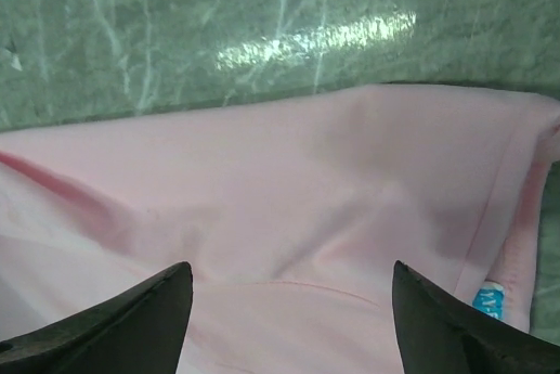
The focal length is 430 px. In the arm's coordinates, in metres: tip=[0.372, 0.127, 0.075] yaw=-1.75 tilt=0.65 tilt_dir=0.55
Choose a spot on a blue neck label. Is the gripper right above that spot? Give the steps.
Blue neck label: at (487, 300)
Spot straight below the gripper: (358, 210)
Offset right in the picture ≈ 0.062 m
Offset up in the picture ≈ -0.033 m
Picture right, in the arm's axes = (cos(yaw), sin(yaw)) = (cos(-1.75), sin(-1.75)) = (-0.178, -0.984)
Picture up, in the arm's axes = (-sin(yaw), cos(yaw)) = (0.984, -0.178)
Move = offset right × picture right + offset up × picture up = 0.062 × (-0.178, -0.984) + (-0.033) × (0.984, -0.178) = (-0.044, -0.055) m
Goal = tip + move = (0.372, 0.127) + (-0.044, -0.055) = (0.328, 0.072) m
Length of the move = √((-0.044)² + (-0.055)²) = 0.070 m
Lined up (within 0.02 m)? 0.070 ≥ 0.02, so no
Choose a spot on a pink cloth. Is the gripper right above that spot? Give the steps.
Pink cloth: at (292, 201)
Spot straight below the gripper: (358, 210)
Offset right in the picture ≈ -0.035 m
Offset up in the picture ≈ -0.001 m
Picture right, in the arm's axes = (cos(yaw), sin(yaw)) = (cos(-1.75), sin(-1.75)) = (-0.178, -0.984)
Picture up, in the arm's axes = (-sin(yaw), cos(yaw)) = (0.984, -0.178)
Move = offset right × picture right + offset up × picture up = -0.035 × (-0.178, -0.984) + (-0.001) × (0.984, -0.178) = (0.005, 0.035) m
Goal = tip + move = (0.372, 0.127) + (0.005, 0.035) = (0.377, 0.162) m
Length of the move = √(0.005² + 0.035²) = 0.035 m
Lined up (within 0.02 m)? 0.035 ≥ 0.02, so no
